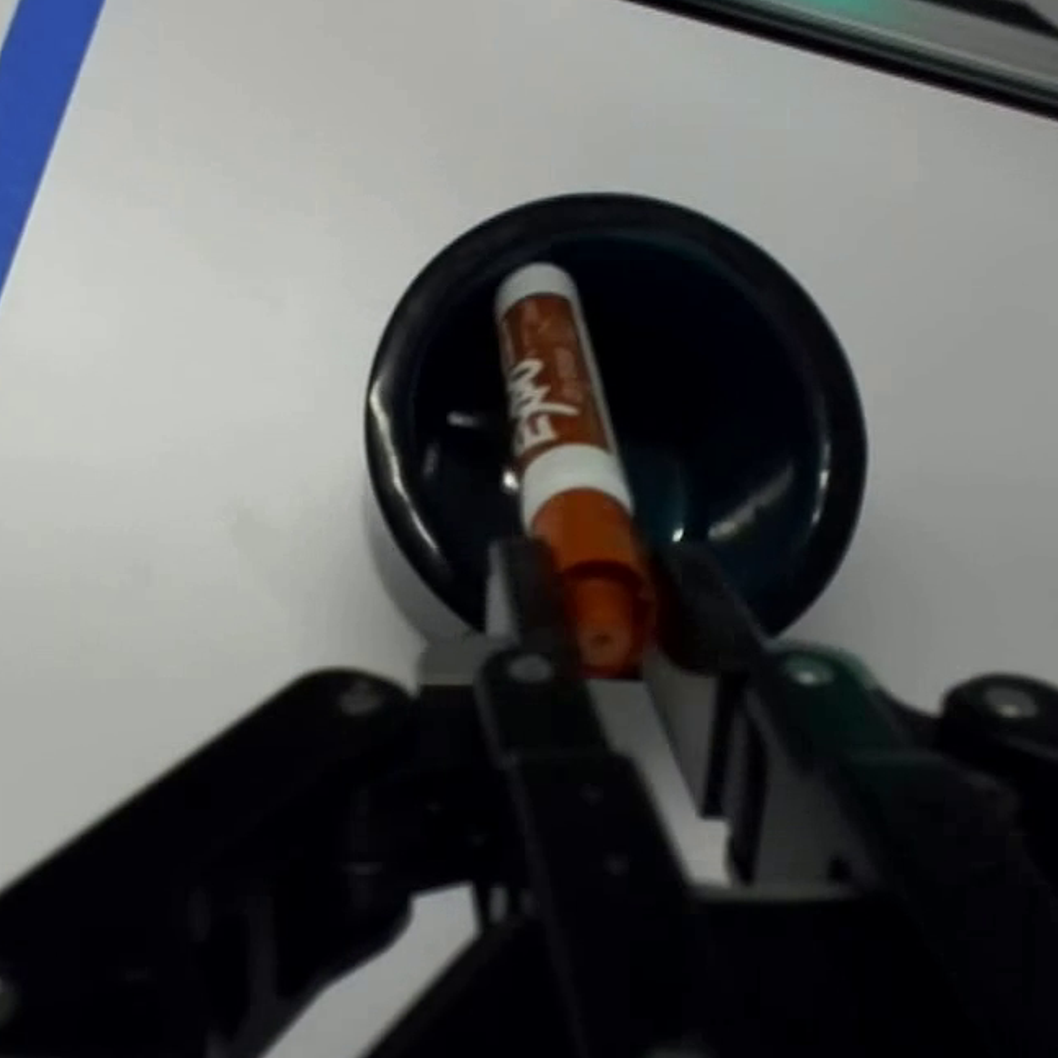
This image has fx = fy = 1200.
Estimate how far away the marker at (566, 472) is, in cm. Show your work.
Actual size ≈ 1.6 cm
Opposite edges: (519, 484), (619, 459)
Size in pixels = √((619 − 519)² + (484 − 459)²) = 103 px
Distance from the camera = focal length × actual size / size in pixels = 1200 × 1.6 / 103 = 18.6 cm
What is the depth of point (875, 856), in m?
0.09
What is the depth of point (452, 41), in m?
0.36
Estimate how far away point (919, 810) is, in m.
0.10
